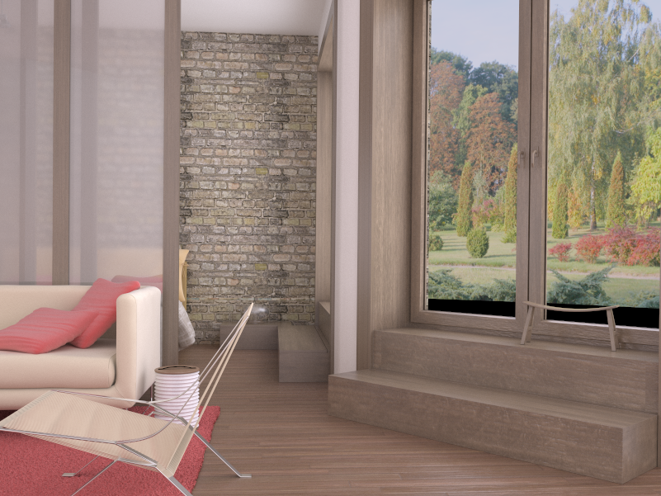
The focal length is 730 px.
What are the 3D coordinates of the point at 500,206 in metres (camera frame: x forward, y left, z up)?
(4.43, -1.03, 0.25)

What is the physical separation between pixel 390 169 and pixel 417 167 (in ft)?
0.69

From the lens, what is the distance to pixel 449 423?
3.74m

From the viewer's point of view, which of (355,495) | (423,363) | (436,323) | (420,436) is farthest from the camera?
(436,323)

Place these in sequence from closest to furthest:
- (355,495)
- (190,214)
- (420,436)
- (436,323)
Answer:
(355,495), (420,436), (436,323), (190,214)

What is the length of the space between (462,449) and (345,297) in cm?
149

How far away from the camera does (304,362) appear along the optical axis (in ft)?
17.9

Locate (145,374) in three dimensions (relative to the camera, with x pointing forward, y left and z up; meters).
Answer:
(4.07, 1.03, -0.70)

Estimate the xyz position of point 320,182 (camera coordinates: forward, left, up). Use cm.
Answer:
(728, 10, 65)

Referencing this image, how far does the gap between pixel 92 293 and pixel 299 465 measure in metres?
1.80

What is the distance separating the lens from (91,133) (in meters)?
4.77

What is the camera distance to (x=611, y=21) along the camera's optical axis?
13.0 ft

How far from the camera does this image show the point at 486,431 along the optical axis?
11.8ft

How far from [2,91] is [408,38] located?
267cm

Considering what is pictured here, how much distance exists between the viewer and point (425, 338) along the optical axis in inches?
172

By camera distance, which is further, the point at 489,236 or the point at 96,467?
the point at 489,236

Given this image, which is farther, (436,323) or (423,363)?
(436,323)

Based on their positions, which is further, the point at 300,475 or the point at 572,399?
the point at 572,399

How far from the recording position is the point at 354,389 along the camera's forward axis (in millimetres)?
4224

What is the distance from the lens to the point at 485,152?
177 inches

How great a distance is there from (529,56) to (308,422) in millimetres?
2483

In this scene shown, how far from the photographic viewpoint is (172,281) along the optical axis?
4794 mm

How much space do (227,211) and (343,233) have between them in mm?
3031
